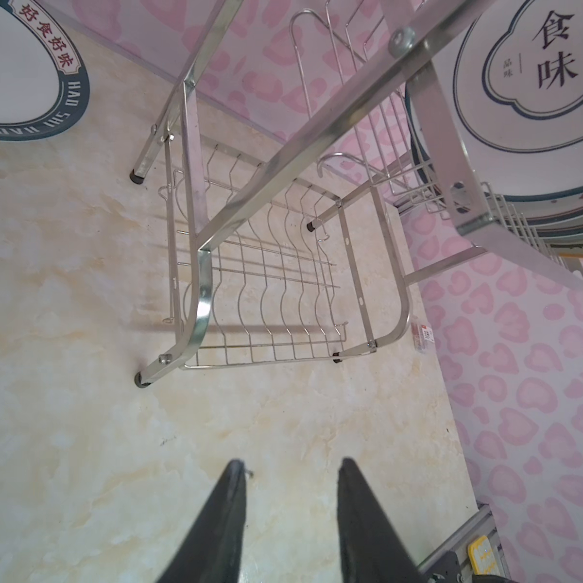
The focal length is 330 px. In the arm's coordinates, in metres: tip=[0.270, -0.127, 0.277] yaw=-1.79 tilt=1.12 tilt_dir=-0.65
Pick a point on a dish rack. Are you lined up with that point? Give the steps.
Dish rack: at (261, 241)
Going straight down, the gripper lands at: (73, 480)
Gap right in the image ≈ 0.175 m
Gap up in the image ≈ 0.307 m
Image right, in the arm's axes = (cos(yaw), sin(yaw)) = (cos(-1.79), sin(-1.79)) = (-0.217, -0.976)
Image up, in the arm's axes = (-sin(yaw), cos(yaw)) = (0.976, -0.217)
Move = gap right × image right + gap up × image up = 0.175 × (-0.217, -0.976) + 0.307 × (0.976, -0.217) = (0.262, -0.237) m
Goal = tip + move = (0.270, -0.127) + (0.262, -0.237) = (0.532, -0.364) m
Distance to move = √(0.262² + (-0.237)²) = 0.353 m
Lined up (within 0.02 m)? 0.353 ≥ 0.02, so no
